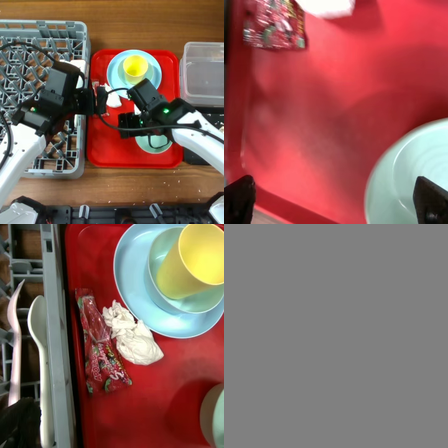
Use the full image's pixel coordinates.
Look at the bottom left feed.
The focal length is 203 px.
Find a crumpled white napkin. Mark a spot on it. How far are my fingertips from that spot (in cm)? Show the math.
Where the fingertips would meet: pixel (134, 408), depth ≈ 9.5 cm
Crumpled white napkin: pixel (133, 339), depth ≈ 23.9 cm
Ahead = object depth - fingertip depth = 23.9 - 9.5 = 14.4 cm
Right of the fingertips ≈ -0.3 cm
Down from the fingertips ≈ -3.1 cm
Straight-line distance = √(ahead² + right² + down²) = √(14.4² + (-0.3)² + (-3.1)²) = 14.7 cm
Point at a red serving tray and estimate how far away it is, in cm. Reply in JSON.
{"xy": [187, 373], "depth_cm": 29.4}
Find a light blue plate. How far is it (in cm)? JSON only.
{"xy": [136, 292], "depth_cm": 28.2}
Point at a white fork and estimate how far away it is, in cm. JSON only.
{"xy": [16, 342], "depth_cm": 20.0}
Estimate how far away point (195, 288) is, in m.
0.23
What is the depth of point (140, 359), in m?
0.24
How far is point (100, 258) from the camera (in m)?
0.28
